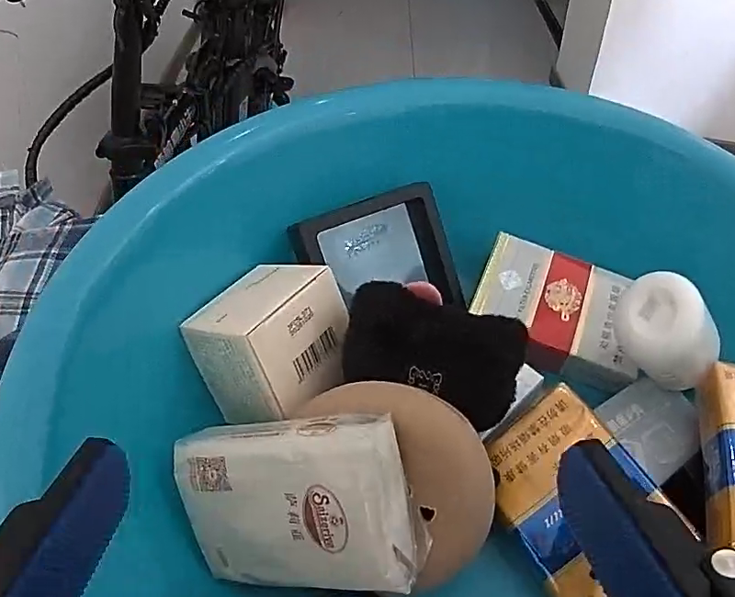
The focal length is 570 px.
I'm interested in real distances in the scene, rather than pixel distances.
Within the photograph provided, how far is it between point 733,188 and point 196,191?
0.25 metres

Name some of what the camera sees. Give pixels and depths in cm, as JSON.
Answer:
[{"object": "blue basin", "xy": [529, 144], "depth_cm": 26.8}, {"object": "bicycle", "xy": [130, 49], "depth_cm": 55.5}, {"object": "white bottle", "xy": [667, 323], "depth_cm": 19.6}, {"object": "tissue pack", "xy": [299, 512], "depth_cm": 16.6}, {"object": "black plush", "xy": [437, 351], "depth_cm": 19.7}]

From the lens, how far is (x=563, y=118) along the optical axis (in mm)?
261

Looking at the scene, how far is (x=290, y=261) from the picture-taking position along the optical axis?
256mm

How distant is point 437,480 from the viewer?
0.18 meters

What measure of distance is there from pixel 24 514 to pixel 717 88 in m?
1.75

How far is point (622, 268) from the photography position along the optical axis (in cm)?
27.7

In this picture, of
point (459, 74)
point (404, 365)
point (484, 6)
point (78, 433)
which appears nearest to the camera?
point (78, 433)

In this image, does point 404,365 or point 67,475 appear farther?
point 404,365

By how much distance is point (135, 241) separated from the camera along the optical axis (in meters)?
0.19

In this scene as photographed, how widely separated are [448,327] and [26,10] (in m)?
1.14

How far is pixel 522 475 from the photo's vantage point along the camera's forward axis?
20.7 cm

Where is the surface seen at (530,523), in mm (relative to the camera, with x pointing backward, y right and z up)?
(-197, 63, -86)

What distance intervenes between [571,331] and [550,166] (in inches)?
3.29

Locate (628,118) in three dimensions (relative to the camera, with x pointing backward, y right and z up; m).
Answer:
(-0.258, 0.135, 0.092)

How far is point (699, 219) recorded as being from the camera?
0.24 meters

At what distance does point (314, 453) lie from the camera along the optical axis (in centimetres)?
16.6

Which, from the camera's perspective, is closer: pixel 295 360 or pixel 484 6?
pixel 295 360
